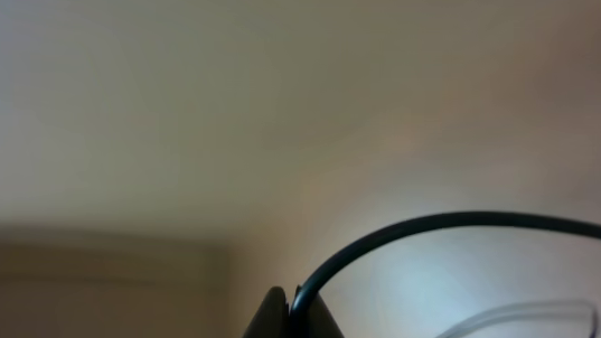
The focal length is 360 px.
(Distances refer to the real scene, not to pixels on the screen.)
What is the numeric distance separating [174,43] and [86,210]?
1.654 ft

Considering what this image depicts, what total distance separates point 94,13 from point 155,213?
492mm

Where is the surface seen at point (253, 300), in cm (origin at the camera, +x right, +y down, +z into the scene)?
(-11.3, 31.6, 86.7)

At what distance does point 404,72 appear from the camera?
47.9 cm

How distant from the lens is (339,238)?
67.4 cm

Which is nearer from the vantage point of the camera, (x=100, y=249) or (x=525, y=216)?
(x=525, y=216)

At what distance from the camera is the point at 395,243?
0.570m

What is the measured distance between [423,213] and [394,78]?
0.202m

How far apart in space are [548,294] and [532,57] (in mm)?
288

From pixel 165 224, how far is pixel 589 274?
0.762m

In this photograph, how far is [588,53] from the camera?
413 mm

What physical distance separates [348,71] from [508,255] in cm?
29.7

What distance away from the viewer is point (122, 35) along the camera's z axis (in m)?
0.387

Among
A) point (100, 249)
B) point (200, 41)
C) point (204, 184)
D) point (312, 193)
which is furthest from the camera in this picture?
point (100, 249)

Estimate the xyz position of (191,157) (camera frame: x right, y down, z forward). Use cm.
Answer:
(-18.2, -2.0, 60.4)

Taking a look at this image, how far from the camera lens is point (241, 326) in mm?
882

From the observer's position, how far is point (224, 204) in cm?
76.8

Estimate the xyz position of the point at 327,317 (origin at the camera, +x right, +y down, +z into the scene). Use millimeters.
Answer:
(5, 30, 74)

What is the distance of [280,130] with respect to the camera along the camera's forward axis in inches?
22.22

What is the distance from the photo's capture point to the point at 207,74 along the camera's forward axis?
17.55 inches

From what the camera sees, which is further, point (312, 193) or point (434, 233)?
point (312, 193)

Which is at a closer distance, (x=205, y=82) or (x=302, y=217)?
(x=205, y=82)

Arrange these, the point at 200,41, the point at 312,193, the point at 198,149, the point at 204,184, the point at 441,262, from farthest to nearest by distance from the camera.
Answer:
the point at 312,193, the point at 204,184, the point at 198,149, the point at 441,262, the point at 200,41
